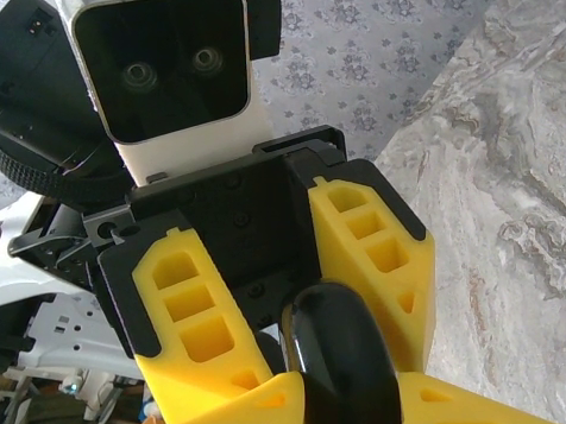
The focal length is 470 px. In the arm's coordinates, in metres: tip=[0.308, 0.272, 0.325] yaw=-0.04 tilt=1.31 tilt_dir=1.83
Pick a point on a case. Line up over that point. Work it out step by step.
Case: pixel (341, 393)
Going straight down, the gripper lands at: (354, 397)
Gap right in the picture ≈ 0.006 m (measured parallel to the ground, though from here the point appears left of the landing spot)
Gap up in the picture ≈ -0.003 m
Picture right, in the arm's axes = (cos(yaw), sin(yaw)) = (cos(-0.04), sin(-0.04)) = (0.999, -0.040)
Picture up, in the arm's axes = (-sin(yaw), cos(yaw)) = (0.040, 0.999)
Move = gap right × picture right + gap up × picture up = 0.006 × (0.999, -0.040) + (-0.003) × (0.040, 0.999) = (0.006, -0.003) m
Goal = tip + move = (0.308, 0.272) + (0.006, -0.003) = (0.314, 0.269) m
Distance to move = √(0.006² + (-0.003)²) = 0.007 m
Lined up before the move (within 0.02 m)? 0.007 < 0.02, so yes
